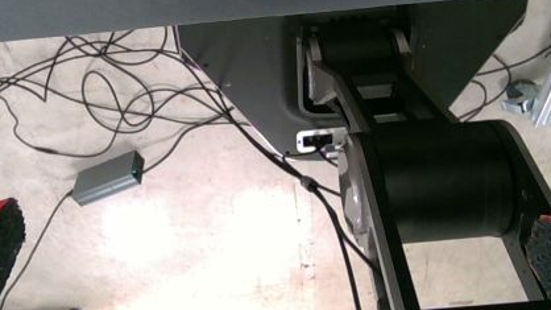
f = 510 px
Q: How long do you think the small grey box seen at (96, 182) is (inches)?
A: It's about 8.3in long.
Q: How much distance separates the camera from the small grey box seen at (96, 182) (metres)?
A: About 1.431m from the camera.
